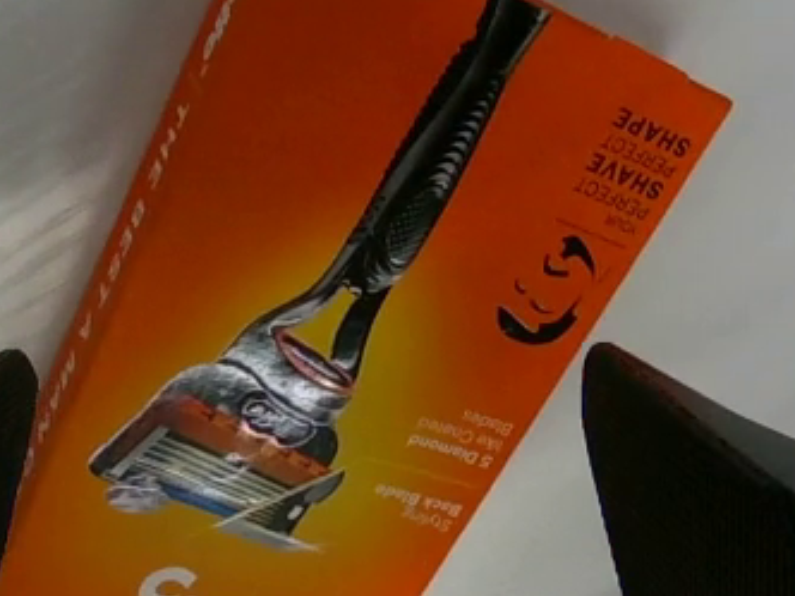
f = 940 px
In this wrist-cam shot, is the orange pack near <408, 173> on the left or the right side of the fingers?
The orange pack near <408, 173>? right.

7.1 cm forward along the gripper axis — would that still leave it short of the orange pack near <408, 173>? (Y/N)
N

